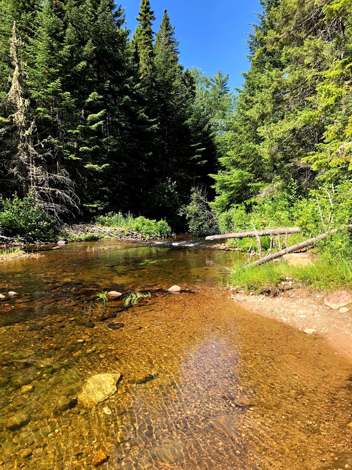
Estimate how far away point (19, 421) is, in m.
2.36
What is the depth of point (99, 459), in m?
2.01
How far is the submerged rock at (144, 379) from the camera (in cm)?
302.0
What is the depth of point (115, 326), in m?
4.41
